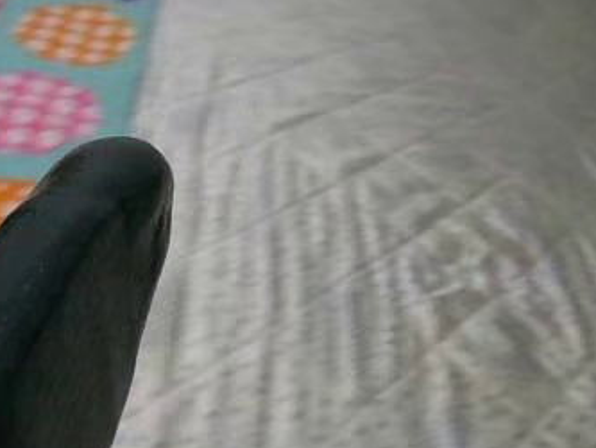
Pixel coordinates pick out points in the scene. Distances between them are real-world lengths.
spatial distance the point at x=571, y=289 to the point at x=83, y=303 ... 66.4 centimeters
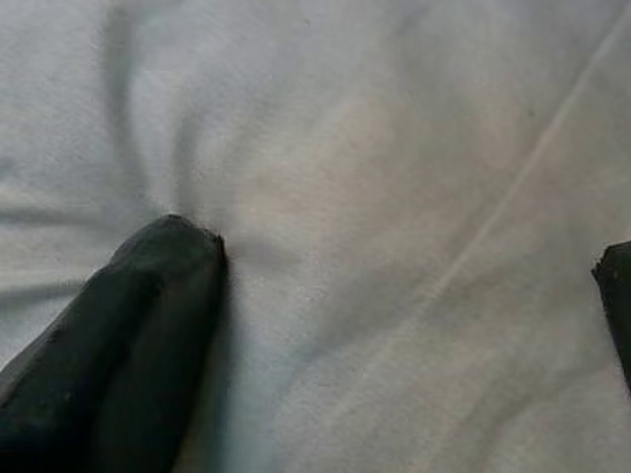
spatial distance the point at x=443, y=140 to the point at x=594, y=279 ... 3.8 centimeters
